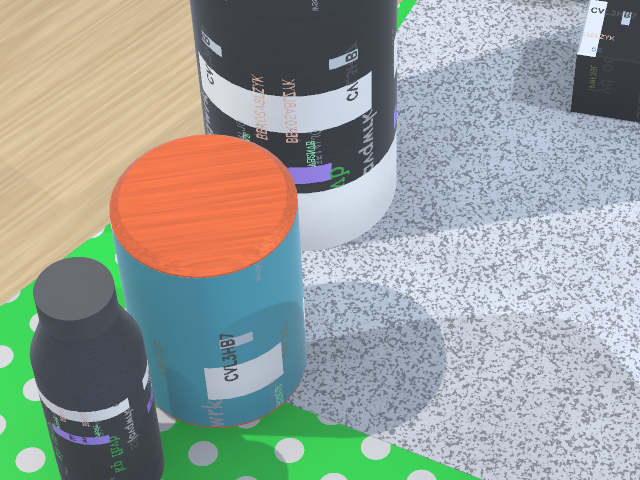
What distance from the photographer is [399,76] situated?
895 millimetres

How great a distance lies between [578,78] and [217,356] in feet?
0.811

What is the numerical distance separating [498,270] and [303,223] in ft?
0.298

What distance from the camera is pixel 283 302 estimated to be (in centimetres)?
71.8

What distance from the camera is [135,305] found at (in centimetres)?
71.7

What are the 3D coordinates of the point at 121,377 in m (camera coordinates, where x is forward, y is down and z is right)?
(0.679, 0.052, -0.075)

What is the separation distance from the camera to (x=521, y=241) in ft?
2.705

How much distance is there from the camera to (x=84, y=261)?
670mm

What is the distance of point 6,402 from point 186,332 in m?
0.112

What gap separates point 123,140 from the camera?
216.7 cm

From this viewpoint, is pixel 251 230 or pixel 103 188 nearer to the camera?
pixel 251 230

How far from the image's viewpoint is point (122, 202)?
0.700 metres

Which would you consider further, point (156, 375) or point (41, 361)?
point (156, 375)

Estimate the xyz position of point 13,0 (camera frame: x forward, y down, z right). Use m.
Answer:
(2.334, -0.311, -0.398)

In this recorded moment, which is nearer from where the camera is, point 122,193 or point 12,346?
point 122,193

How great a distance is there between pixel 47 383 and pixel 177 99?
154.8cm

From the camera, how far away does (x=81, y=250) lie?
830 mm
